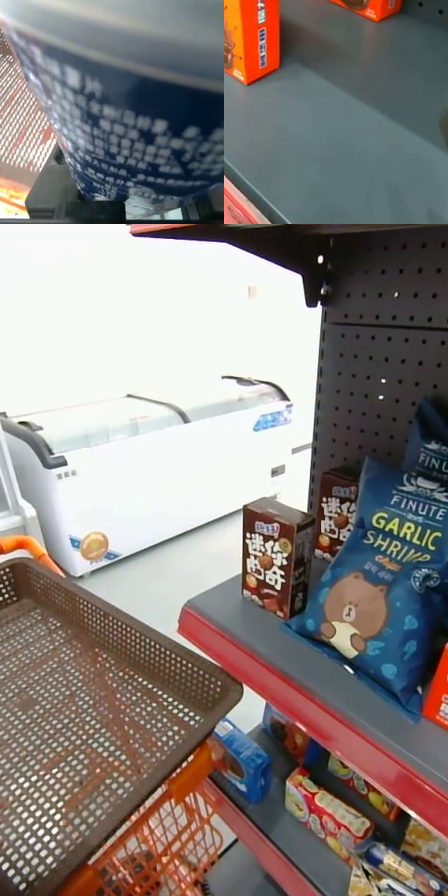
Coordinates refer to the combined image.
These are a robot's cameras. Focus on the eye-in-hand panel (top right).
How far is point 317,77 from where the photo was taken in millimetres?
333

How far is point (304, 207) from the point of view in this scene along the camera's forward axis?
9.02 inches

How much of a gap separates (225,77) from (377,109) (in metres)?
0.146

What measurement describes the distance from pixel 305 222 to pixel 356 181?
0.049 meters

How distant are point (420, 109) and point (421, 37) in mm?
122

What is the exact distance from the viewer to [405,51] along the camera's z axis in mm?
378

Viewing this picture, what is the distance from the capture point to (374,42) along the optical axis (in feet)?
1.275

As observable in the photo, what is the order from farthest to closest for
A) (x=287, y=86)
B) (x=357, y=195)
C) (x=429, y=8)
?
(x=429, y=8) → (x=287, y=86) → (x=357, y=195)

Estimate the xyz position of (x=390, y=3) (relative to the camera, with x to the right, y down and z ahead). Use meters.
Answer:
(0.064, -0.132, 0.435)

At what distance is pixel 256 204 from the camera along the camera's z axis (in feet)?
0.762

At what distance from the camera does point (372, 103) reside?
31.2 cm

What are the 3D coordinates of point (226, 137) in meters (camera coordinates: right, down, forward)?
(-0.088, 0.021, 0.267)

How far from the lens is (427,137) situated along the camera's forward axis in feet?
0.944

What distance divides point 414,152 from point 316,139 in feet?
0.251

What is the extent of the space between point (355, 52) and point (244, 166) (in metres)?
0.182

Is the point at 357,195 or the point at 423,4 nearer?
the point at 357,195

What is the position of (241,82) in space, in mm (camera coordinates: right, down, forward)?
(-90, -28, 317)

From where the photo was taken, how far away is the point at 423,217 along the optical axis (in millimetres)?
235

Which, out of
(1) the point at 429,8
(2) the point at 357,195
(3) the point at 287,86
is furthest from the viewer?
(1) the point at 429,8

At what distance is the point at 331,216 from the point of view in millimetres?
227

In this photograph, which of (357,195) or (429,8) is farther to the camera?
(429,8)

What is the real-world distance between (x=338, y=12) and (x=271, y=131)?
21.9 centimetres

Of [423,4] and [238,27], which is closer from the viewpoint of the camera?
[238,27]
